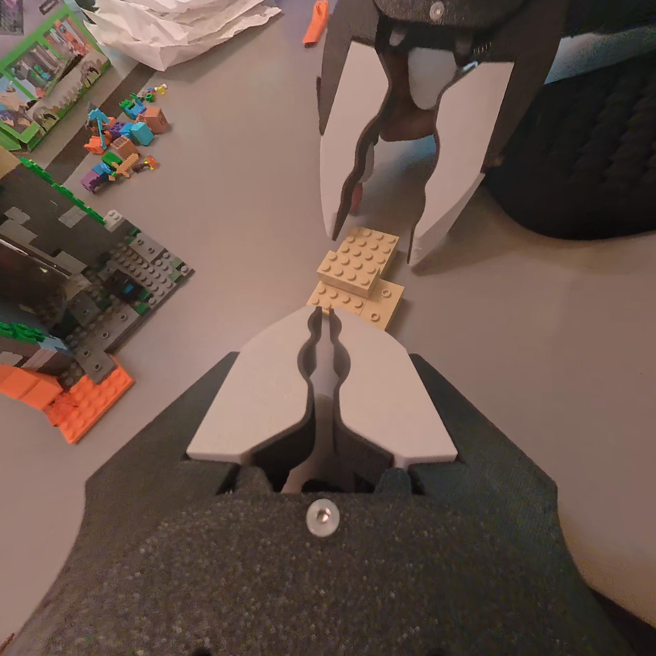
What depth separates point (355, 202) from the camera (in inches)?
7.64

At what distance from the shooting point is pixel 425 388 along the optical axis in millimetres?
82

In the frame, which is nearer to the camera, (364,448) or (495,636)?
(495,636)

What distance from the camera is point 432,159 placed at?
0.210 meters

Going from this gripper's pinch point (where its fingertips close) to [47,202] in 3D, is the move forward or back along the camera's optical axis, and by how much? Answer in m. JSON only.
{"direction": "forward", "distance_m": 0.042}

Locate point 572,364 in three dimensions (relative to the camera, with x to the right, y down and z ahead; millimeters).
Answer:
(123, 18, 138)

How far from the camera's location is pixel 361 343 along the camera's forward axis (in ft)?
0.328

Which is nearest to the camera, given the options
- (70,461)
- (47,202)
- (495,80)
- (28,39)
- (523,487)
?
(523,487)

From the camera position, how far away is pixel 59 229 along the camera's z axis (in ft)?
0.647

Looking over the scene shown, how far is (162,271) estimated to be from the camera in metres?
0.210

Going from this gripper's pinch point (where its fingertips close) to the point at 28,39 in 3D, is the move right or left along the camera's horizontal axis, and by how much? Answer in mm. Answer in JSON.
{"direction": "left", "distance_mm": 344}

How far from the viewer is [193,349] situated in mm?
181

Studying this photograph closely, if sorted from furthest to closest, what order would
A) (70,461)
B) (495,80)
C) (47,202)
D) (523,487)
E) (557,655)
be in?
(47,202) > (70,461) > (495,80) > (523,487) > (557,655)

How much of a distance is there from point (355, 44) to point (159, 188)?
0.694 feet

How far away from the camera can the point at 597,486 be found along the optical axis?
0.118 metres

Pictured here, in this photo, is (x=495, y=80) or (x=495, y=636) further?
(x=495, y=80)

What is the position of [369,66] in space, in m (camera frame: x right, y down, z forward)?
(0.020, -0.127, 0.134)

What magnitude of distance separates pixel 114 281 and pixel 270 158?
163mm

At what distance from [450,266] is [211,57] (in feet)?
1.359

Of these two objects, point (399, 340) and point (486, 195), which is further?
point (486, 195)

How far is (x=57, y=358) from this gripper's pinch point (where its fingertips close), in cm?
18.3

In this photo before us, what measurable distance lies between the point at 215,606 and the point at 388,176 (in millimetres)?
241

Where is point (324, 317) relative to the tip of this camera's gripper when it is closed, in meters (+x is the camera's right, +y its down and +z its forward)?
(-0.001, 0.003, 0.023)

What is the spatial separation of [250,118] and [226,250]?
0.163 meters

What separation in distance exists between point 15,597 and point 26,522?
0.033 metres

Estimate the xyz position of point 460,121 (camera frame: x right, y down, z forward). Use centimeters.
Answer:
(6.2, -9.6, 12.8)

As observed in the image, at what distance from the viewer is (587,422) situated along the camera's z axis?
0.417ft
